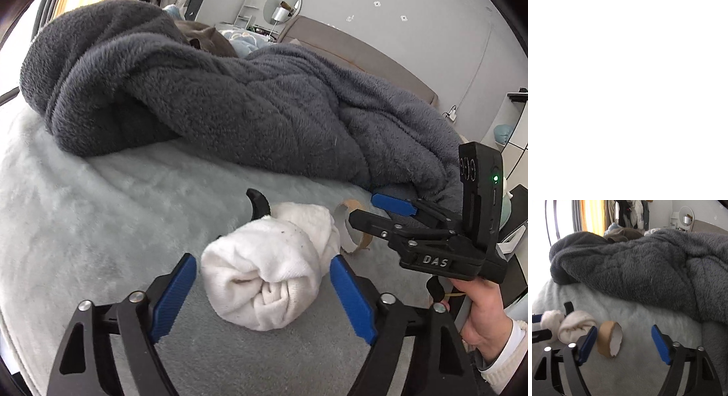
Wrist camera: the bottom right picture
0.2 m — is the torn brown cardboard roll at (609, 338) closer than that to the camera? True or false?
true
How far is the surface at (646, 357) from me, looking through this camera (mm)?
121 mm
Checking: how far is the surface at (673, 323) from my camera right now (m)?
0.172 m
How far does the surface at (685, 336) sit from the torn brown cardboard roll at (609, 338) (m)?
0.145 m
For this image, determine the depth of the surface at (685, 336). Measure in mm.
147 mm
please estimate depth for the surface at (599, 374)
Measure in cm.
9.5 cm
